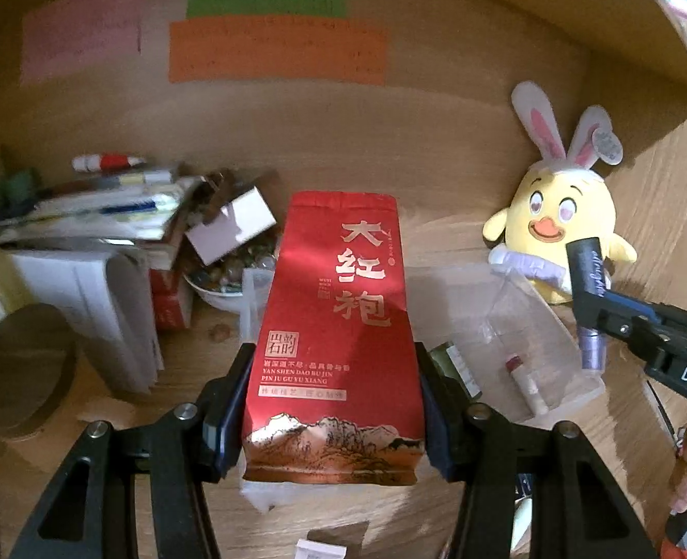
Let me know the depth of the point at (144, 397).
21.3 cm
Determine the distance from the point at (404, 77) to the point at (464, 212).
20.1 cm
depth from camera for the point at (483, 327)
32.4 cm
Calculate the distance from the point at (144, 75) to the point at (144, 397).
28.6 cm
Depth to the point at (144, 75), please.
20.2 cm
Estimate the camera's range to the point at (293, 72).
24.6 cm
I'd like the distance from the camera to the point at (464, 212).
40.4 cm
